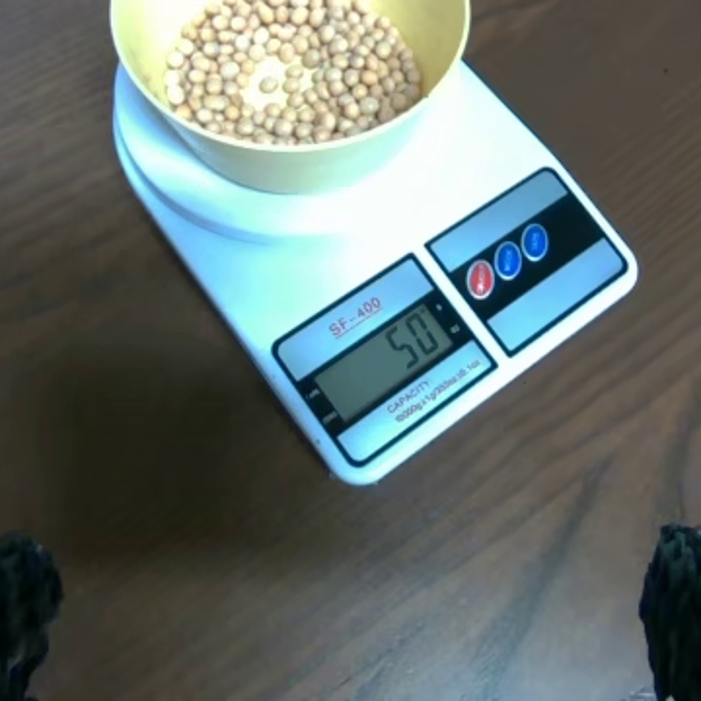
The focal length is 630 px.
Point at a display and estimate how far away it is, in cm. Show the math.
Position in the image: (409, 343)
Edges: (330, 400), (438, 323)
Span in the image = sqrt((438 - 330)**2 + (400 - 323)**2) = 133 px
Real span ~ 5.1 cm
Distance from the camera = focal length * real span / span in the image = 630 * 5.1 / 133 = 24.2 cm
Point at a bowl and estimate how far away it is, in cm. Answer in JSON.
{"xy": [318, 166], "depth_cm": 21.5}
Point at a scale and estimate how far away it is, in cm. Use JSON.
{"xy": [400, 285], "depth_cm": 24.5}
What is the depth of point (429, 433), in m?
0.23
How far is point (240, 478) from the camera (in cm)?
23.7
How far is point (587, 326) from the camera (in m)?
0.26
